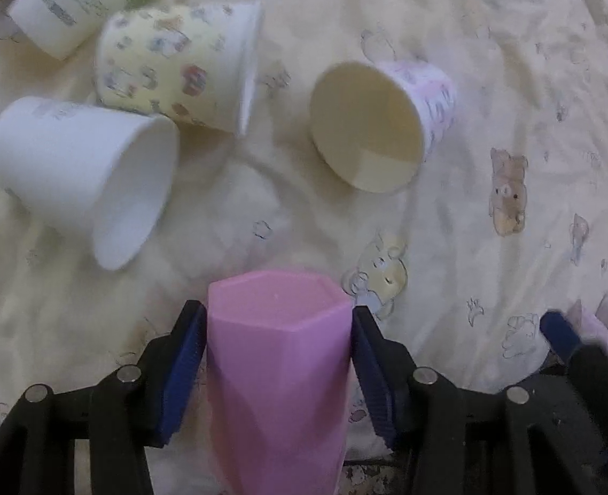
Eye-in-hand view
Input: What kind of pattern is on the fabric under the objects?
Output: It has a scattered print of cartoon animals, including bears, and small doodles on a cream background.
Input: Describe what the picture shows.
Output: A black gripper with blue pads holds a pink faceted object above a cream cartoon-print cloth, with several cups lying on their sides nearby.
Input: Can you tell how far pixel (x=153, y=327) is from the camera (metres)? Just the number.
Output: 0.151
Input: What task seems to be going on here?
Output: Picking up or moving a pink object
